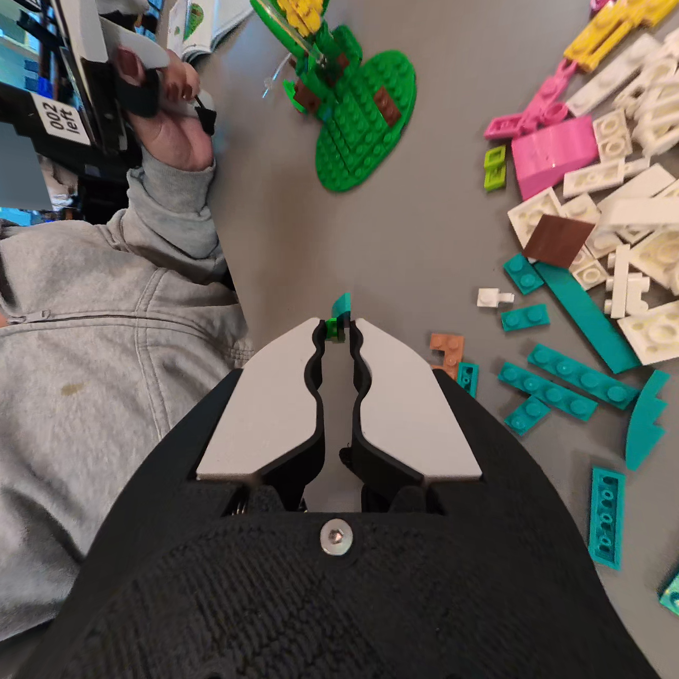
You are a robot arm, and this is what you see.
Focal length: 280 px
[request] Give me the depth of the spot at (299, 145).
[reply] Looks like 22.3 cm.
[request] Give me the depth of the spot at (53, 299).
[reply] Looks like 25.7 cm.
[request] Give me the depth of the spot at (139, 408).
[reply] Looks like 22.5 cm.
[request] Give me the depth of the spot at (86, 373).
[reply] Looks like 22.8 cm.
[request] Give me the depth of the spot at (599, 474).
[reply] Looks like 10.0 cm.
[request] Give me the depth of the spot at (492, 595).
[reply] Looks like 4.3 cm.
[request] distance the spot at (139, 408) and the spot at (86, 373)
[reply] 5.3 cm
